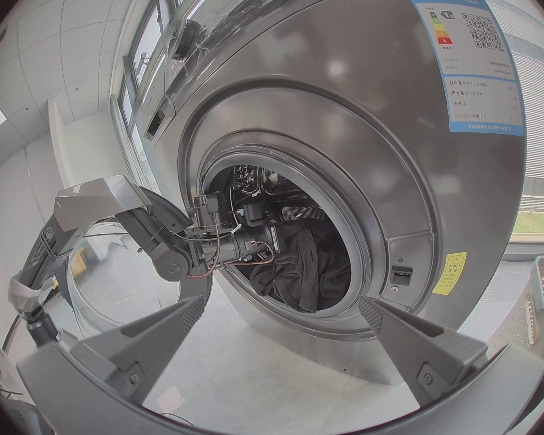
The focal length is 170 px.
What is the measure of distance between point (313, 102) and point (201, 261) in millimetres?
259

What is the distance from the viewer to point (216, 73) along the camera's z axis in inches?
5.43

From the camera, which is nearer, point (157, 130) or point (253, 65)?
point (253, 65)

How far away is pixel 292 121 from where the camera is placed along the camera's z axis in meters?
0.13

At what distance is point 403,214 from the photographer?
11.2 cm

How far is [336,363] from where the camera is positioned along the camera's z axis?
331mm

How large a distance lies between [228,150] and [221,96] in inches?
2.56

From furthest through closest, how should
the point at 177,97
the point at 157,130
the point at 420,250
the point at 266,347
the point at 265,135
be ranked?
the point at 266,347 > the point at 157,130 > the point at 177,97 > the point at 265,135 > the point at 420,250

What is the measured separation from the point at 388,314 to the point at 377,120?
0.12 meters

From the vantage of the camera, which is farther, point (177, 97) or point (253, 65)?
point (177, 97)

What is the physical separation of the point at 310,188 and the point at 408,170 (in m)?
0.08

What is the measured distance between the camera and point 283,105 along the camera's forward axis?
0.13 meters

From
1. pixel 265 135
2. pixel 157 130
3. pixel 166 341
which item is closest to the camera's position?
pixel 166 341

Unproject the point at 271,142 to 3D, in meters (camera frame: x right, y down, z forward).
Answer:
(-0.001, -0.076, 0.159)

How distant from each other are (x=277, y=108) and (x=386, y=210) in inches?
5.20

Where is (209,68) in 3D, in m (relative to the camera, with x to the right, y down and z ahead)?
(-0.070, -0.164, 0.138)

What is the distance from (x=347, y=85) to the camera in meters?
0.09

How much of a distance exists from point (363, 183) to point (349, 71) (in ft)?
0.28

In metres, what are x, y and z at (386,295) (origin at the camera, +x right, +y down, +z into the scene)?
(0.134, 0.093, 0.159)

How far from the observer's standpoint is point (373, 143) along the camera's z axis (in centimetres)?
10.2

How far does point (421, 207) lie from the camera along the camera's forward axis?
0.325 feet

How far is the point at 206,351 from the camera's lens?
530 millimetres

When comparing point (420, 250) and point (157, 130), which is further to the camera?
point (157, 130)
